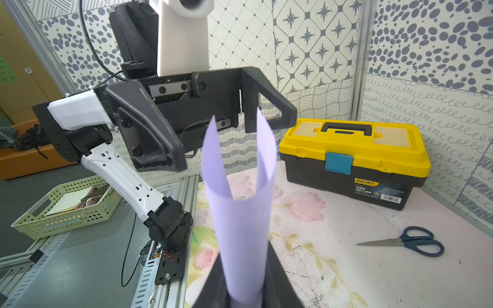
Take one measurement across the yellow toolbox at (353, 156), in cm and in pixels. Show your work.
Physical span: about 21.4 cm
Opposite edges: (344, 194), (363, 122)
Span in pixels = sqrt((363 - 344)^2 + (194 - 122)^2) = 74 px
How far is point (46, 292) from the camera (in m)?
0.47
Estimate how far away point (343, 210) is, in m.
0.51
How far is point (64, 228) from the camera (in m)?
0.63
